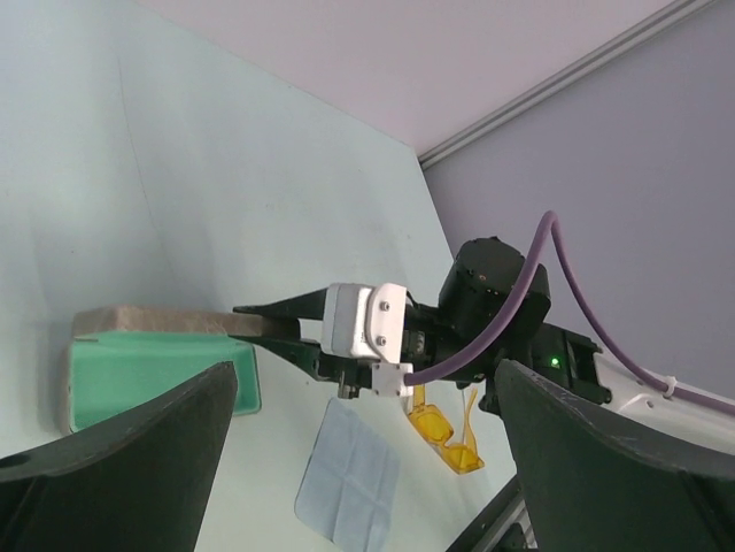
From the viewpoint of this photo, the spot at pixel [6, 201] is 12.3 in away.
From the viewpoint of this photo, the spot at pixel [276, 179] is 21.9 in away.
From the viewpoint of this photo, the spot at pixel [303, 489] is 16.8 in away.
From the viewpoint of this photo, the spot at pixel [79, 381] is 12.1 in away.
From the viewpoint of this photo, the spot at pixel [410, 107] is 35.0 in away.
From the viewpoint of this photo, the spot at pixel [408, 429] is 23.3 in away.
